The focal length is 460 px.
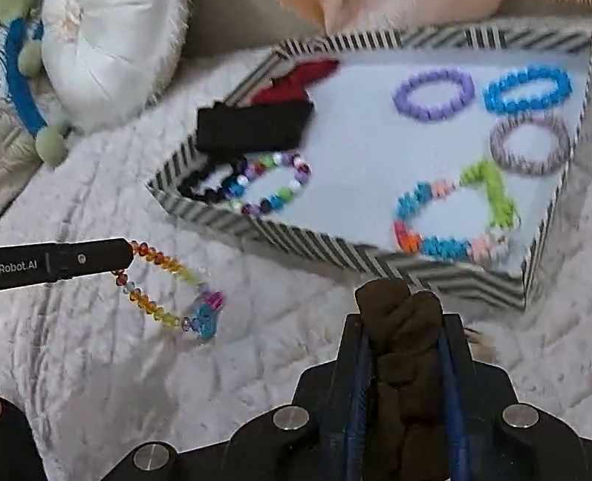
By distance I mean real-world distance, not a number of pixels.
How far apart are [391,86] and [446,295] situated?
8.99 inches

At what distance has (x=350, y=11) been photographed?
1.629ft

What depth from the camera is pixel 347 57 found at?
44.1 cm

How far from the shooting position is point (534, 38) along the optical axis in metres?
0.301

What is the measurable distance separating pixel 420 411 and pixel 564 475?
0.049m

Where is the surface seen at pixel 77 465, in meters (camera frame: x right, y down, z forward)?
(-0.168, 0.163, 0.282)

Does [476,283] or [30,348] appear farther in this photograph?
[30,348]

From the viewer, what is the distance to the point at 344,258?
26.8 centimetres

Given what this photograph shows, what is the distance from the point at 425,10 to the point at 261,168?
0.804ft

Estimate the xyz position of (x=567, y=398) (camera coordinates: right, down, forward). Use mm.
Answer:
(118, 74, 171)

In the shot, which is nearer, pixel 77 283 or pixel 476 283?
pixel 476 283

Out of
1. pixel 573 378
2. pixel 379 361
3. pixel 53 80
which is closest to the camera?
pixel 379 361

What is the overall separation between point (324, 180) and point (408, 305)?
235mm

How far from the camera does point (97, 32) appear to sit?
0.594 metres

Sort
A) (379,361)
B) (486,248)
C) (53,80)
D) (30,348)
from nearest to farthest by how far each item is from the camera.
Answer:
(379,361)
(486,248)
(30,348)
(53,80)

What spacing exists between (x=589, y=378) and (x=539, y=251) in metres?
0.068

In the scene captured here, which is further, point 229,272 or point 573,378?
point 229,272

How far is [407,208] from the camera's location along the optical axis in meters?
0.278

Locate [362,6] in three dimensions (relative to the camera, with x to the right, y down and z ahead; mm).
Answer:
(68, -274, 485)

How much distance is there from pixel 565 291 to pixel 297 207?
198 mm

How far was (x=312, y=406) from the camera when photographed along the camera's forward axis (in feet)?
0.285

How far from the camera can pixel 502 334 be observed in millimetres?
208

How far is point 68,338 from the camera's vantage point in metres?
0.372
